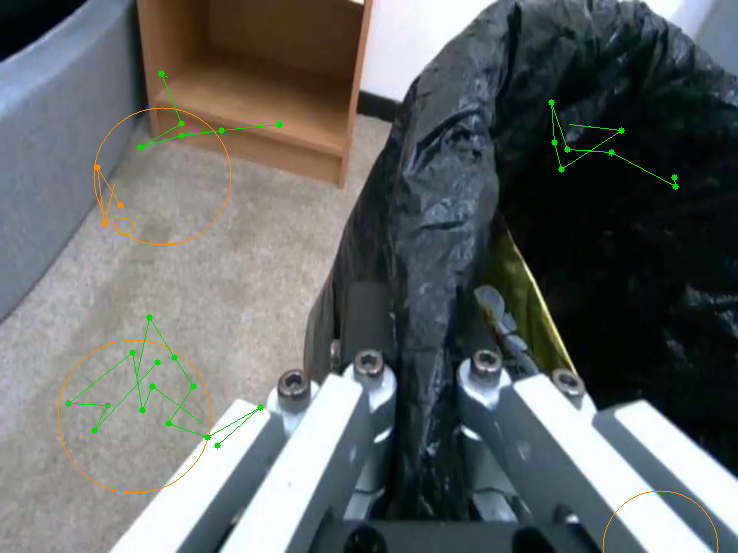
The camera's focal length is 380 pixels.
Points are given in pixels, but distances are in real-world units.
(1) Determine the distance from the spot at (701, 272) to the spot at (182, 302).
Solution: 22.0 inches
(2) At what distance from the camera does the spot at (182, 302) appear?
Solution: 21.1 inches
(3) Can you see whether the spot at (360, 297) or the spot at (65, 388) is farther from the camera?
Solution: the spot at (65, 388)
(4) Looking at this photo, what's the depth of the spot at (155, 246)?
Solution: 23.2 inches
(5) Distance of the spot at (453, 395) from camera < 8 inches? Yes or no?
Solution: yes
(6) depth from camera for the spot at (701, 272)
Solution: 7.6 inches
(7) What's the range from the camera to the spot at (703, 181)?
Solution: 7.1 inches
